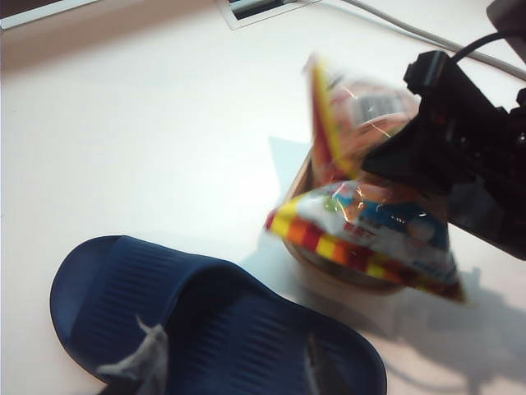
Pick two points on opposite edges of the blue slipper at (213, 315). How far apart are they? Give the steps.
Physical size ≈ 21.8 cm
Edge pixels: (51, 315), (321, 315)
Apparent size = 321 - 51 = 270 px
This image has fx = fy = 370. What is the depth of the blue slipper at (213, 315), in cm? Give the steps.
Distance = focal length · physical size / apparent size = 370 · 21.8 / 270 = 29.9 cm
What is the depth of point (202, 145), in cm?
41.1
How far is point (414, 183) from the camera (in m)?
0.199
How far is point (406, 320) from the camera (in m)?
0.306
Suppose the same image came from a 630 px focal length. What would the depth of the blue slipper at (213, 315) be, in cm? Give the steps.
Distance = focal length · physical size / apparent size = 630 · 21.8 / 270 = 50.9 cm
